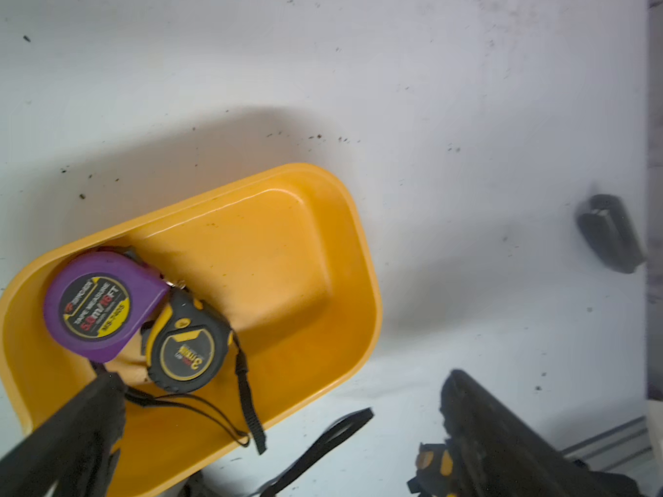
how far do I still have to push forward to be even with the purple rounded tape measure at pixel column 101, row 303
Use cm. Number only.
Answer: 11
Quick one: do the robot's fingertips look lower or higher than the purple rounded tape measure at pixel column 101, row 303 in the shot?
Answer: lower
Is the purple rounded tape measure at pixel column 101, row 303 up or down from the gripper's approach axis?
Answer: down
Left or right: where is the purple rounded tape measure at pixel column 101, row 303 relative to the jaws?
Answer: left
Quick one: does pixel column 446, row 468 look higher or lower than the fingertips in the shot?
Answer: lower
